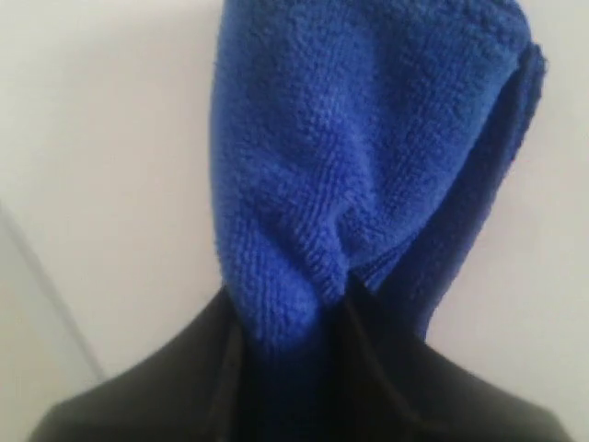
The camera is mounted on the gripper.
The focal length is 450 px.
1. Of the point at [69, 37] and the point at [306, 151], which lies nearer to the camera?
point at [306, 151]
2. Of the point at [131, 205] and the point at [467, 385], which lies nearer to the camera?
point at [467, 385]
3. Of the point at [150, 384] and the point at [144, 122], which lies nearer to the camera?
point at [150, 384]
